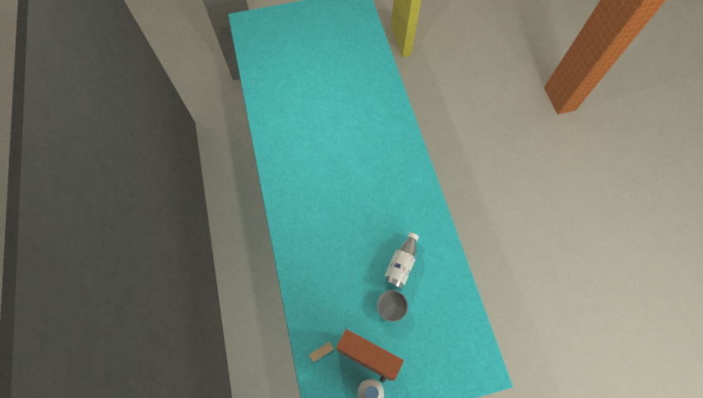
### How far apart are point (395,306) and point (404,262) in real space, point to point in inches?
4.9 inches

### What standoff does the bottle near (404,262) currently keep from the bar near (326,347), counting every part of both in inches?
8.4 inches

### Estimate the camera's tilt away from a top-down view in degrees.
23 deg

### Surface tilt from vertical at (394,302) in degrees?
90 deg

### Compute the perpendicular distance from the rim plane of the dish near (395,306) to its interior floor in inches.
1.1 inches

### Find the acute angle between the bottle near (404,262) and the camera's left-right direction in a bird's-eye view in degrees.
65 deg

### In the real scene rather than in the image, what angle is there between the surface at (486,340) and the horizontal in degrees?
0 deg

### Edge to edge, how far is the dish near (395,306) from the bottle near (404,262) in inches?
0.3 inches

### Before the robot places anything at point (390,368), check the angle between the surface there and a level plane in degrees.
0 deg

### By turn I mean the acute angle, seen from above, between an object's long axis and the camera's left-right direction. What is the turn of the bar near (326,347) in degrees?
32 deg

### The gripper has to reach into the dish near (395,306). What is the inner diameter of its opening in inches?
3.1 inches

